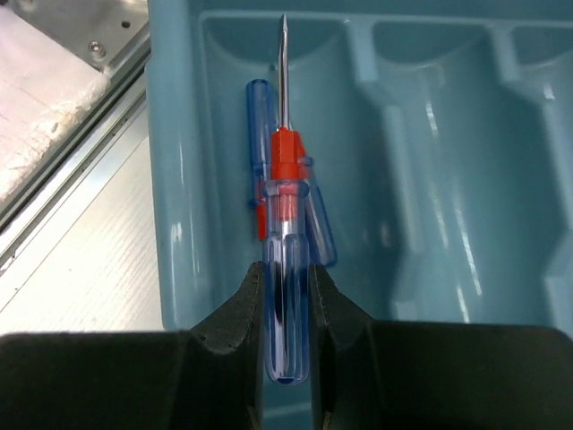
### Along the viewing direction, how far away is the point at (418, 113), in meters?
Roughly 0.293m.

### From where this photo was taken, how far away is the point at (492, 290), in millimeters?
Roughly 265mm.

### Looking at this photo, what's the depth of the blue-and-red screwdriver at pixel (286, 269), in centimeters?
Roughly 13.8cm.

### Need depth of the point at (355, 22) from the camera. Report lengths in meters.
Roughly 0.241m.

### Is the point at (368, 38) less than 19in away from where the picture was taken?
Yes.

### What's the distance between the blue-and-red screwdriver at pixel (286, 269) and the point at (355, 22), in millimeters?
Roughly 191mm.

